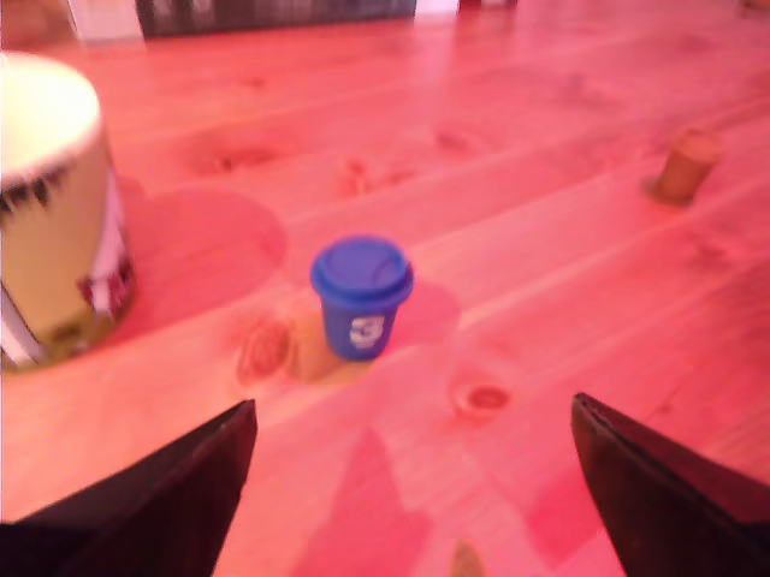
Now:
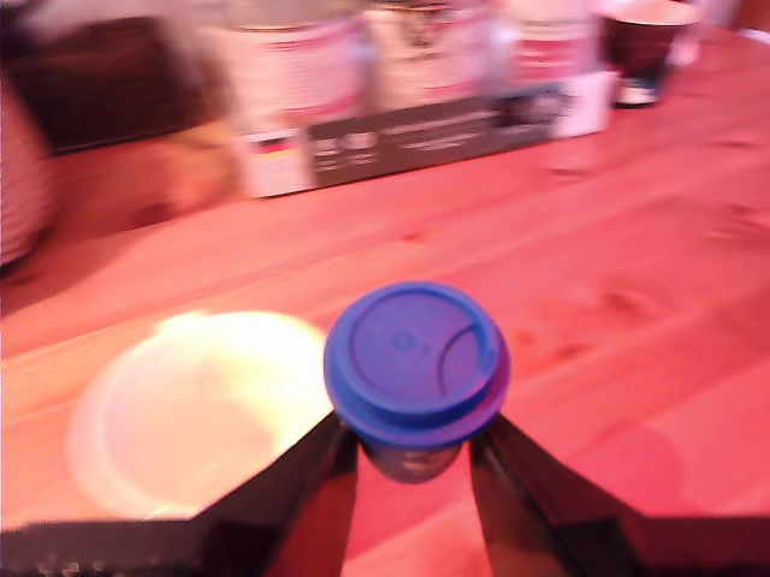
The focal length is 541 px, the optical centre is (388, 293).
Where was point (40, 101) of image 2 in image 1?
out of view
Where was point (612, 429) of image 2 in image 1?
[425, 235]
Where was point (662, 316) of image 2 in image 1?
[488, 153]
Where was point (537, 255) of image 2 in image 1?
[377, 104]
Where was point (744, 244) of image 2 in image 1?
[573, 103]
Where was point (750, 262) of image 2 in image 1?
[576, 116]
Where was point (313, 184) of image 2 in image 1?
[145, 32]
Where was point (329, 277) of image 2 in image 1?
[151, 112]
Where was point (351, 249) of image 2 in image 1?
[181, 90]
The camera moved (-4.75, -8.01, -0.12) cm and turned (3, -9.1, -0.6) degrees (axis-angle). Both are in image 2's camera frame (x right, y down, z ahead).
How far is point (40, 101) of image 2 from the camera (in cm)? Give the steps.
In image 1: out of view, so can't triangulate
Depth ≈ 43.6 cm
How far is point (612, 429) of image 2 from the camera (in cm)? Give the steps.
In image 1: (425, 235)
Lens distortion: small
Corrected for the turn = (425, 235) rotated by (-3, 9.1, 0.6) degrees = (513, 263)
Disparity in y = 263 - 429 = -166 px
Pixels from centre = 263 - 293 = -30 px
Depth = (focal length · move down - pixels from centre · move ahead) / disparity = (541 · (-8.01) - (-30) · (-0.12)) / (-166) = (-4333.41 - 3.6) / (-166) = -4337.01 / (-166) = 26.1 cm
